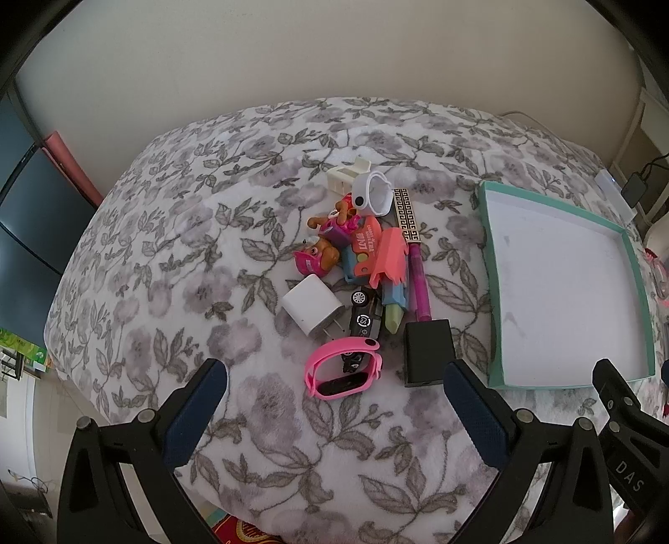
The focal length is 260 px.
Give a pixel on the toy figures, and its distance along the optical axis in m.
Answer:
(322, 243), 0.242 m

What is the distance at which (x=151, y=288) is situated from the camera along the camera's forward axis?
0.974 ft

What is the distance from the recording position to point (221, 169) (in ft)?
1.28

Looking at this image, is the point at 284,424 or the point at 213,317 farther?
the point at 213,317

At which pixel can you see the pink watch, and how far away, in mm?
(343, 368), 201 mm

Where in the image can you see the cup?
[374, 195]

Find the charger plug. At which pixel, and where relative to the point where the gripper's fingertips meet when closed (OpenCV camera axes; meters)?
[312,308], offset (-0.018, -0.017, 0.093)

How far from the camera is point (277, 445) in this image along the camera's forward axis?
196 mm

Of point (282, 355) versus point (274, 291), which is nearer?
point (282, 355)

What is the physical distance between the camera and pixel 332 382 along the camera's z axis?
209mm

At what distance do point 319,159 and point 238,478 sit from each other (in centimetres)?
40.8

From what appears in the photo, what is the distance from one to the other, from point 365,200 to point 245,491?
31.0 cm

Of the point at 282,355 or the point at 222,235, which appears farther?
the point at 222,235

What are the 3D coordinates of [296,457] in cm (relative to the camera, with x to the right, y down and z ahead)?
(-3.3, 15.0, 18.9)

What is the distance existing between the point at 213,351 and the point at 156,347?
0.09 meters

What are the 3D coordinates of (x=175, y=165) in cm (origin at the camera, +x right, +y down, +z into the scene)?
(-35.0, -27.0, 44.4)

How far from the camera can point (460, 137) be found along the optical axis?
341mm

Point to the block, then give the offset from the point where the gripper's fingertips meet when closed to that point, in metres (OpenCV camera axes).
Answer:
(429,352), offset (0.076, 0.016, 0.059)

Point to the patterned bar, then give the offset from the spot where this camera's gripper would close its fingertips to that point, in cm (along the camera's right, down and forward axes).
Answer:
(408, 216), offset (8.2, -11.3, 13.6)

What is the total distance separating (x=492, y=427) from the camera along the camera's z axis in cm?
6.3

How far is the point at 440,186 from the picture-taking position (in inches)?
11.42

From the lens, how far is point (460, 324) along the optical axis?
0.22 metres
